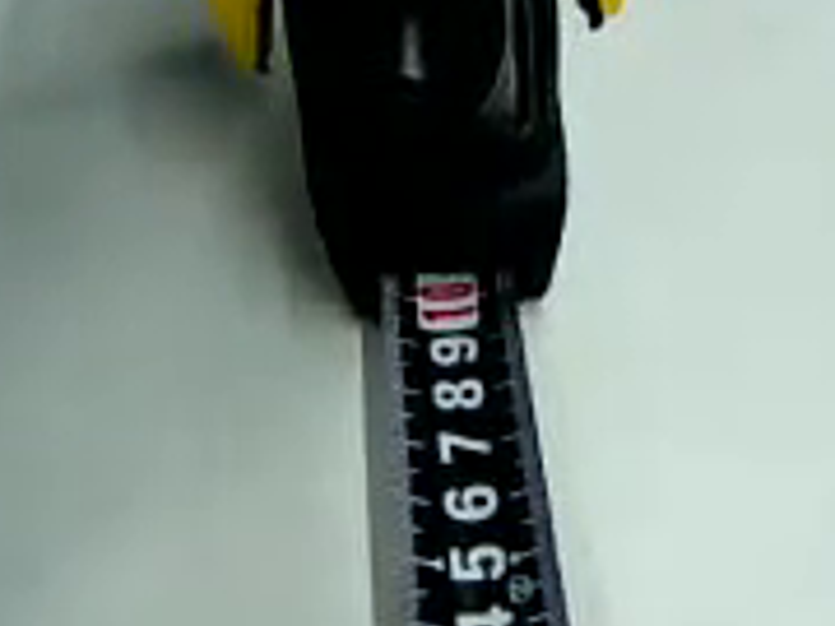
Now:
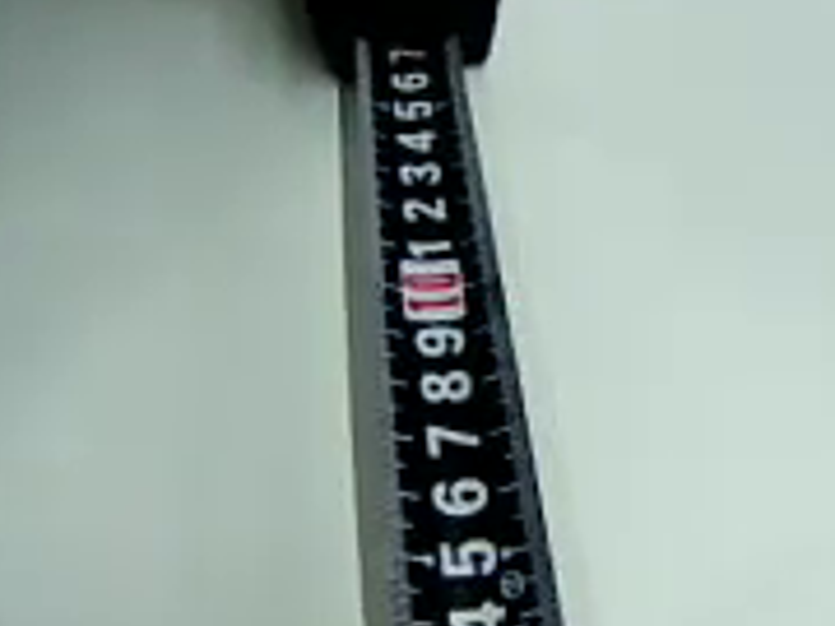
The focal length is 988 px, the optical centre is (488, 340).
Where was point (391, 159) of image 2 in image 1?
[420, 460]
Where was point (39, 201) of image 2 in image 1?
out of view
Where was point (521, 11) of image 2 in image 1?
[576, 203]
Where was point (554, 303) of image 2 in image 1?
out of view
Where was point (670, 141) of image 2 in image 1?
[766, 404]
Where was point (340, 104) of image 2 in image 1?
[353, 345]
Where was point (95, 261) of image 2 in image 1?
[55, 564]
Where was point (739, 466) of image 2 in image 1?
out of view
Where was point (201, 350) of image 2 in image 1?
out of view
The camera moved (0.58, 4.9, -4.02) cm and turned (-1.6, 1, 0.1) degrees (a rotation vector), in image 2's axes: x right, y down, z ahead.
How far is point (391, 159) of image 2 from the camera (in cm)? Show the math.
Match in image 1: (420, 460)
Lens distortion: small
Corrected for the turn = (420, 460) rotated by (1.6, -1, -0.1) degrees = (403, 432)
Shift in y = 432 - 159 = 273 px
Pixels from centre = 432 - 340 = 92 px
Depth = (focal length * move down - pixels from centre * move ahead) / shift = (988 * 4.9 - 92 * (-4.02)) / 273 = (4841.2 - (-369.84)) / 273 = 5211.04 / 273 = 19.1 cm
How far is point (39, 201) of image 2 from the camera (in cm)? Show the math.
Match in image 1: out of view, so can't triangulate
Depth ≈ 20.0 cm
